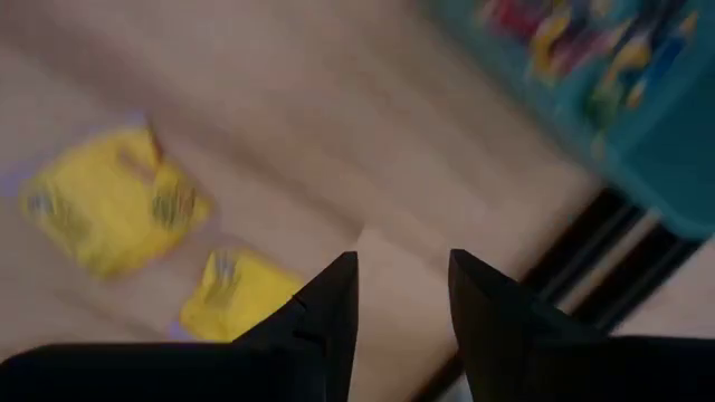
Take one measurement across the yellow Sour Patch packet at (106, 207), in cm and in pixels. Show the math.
Real size ≈ 7.3 cm
Endpoints: (60, 246), (165, 160)
Size in pixels = √((165 - 60)² + (246 - 160)²) = 136 px
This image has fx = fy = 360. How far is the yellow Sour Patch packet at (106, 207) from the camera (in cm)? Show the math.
Distance = focal length × real size / size in pixels = 360 × 7.3 / 136 = 19.3 cm
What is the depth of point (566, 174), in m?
0.23
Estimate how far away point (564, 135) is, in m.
0.22
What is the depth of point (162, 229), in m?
0.20
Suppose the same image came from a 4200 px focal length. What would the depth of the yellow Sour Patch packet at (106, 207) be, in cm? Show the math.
Distance = focal length × real size / size in pixels = 4200 × 7.3 / 136 = 225.4 cm
